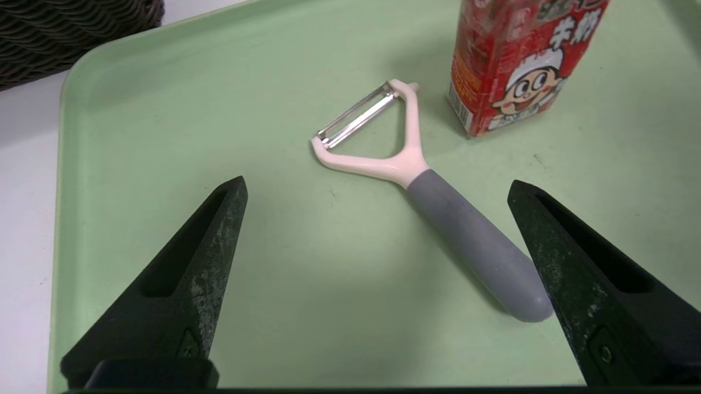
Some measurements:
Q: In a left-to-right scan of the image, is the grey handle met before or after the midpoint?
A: after
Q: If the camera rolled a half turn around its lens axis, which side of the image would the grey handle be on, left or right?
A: left
